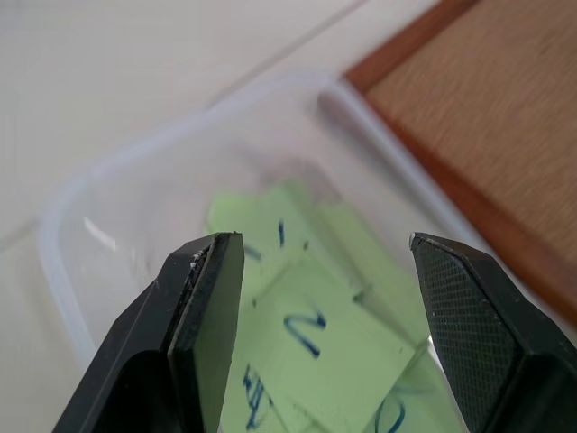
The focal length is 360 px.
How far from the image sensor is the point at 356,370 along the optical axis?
0.507ft

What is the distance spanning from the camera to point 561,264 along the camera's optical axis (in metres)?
0.17

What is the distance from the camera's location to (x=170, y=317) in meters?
0.06

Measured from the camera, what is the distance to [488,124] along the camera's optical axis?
201mm

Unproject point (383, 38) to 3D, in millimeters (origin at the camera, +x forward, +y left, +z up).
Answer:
(230, -62, 117)

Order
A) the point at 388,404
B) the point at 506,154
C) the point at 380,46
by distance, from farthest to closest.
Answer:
the point at 380,46 → the point at 506,154 → the point at 388,404

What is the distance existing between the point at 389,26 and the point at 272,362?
0.717ft

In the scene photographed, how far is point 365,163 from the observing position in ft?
0.65

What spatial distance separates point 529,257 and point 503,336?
5.45 inches

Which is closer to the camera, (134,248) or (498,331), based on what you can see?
(498,331)

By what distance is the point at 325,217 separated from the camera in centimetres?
18.3

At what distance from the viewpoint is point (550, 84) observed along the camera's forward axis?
0.21 metres

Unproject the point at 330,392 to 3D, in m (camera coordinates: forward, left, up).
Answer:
(0.152, -0.018, -0.075)

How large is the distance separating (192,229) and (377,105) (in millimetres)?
125

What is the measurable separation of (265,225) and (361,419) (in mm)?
98

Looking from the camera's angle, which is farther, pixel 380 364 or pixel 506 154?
pixel 506 154

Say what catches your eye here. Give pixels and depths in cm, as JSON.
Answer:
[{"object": "green note", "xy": [328, 347], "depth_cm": 15.8}]

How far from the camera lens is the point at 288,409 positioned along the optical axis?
0.495 feet
